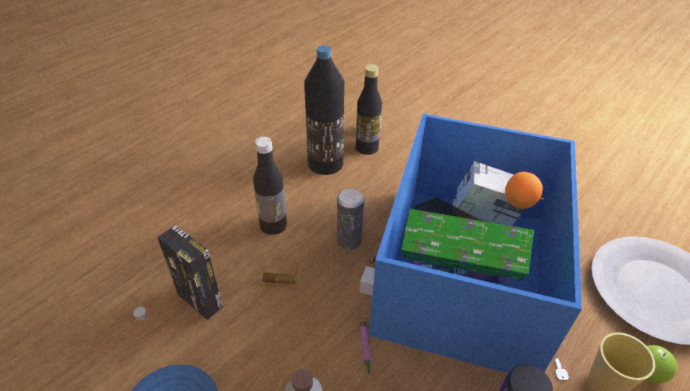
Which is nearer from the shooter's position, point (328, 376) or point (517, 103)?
point (328, 376)

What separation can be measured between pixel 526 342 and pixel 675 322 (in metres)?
0.36

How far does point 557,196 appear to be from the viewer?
3.300 ft

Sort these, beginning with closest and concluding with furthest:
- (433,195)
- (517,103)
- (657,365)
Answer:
(657,365), (433,195), (517,103)

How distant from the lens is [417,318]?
0.86 metres

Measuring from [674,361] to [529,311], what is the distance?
1.003 feet

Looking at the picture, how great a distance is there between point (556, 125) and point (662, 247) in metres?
0.45

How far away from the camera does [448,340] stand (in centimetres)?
87.1

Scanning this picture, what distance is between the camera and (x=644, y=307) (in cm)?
98.4

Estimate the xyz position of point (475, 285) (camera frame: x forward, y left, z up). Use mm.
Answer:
(756, -192, -132)

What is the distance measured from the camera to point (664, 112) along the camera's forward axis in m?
1.46

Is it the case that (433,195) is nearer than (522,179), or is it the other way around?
(522,179)

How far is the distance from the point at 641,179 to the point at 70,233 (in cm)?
132.5

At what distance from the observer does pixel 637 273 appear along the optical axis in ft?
3.42

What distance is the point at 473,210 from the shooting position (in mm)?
1021

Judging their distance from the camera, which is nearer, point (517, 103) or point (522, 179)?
point (522, 179)

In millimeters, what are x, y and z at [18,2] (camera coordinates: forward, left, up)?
(1907, 1212, 717)

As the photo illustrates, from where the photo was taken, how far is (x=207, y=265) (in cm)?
87.5

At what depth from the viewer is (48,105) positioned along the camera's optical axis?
4.716 ft

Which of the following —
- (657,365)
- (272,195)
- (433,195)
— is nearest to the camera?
(657,365)

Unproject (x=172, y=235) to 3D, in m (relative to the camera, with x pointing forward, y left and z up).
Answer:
(0.877, 0.295, -0.069)

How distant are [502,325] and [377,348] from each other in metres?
0.23

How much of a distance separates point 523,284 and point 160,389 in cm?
69.6
